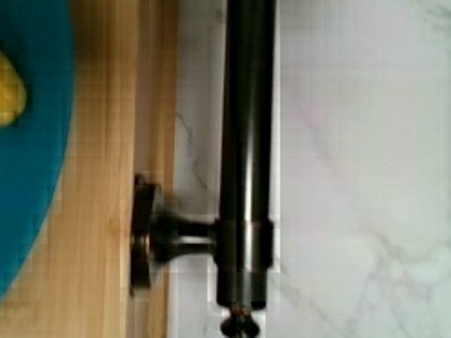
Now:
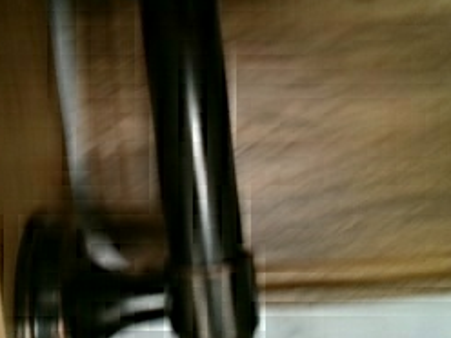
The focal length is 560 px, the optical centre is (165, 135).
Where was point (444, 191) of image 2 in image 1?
out of view
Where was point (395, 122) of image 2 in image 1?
out of view
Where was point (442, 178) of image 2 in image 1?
out of view
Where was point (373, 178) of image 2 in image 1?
out of view
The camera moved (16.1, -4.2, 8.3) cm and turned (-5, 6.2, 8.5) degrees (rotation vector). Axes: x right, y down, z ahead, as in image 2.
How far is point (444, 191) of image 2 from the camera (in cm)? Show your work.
Match in image 1: out of view, so can't triangulate
Estimated depth: about 21.9 cm
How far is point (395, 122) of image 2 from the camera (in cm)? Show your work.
Match in image 1: out of view, so can't triangulate
Estimated depth: about 21.7 cm
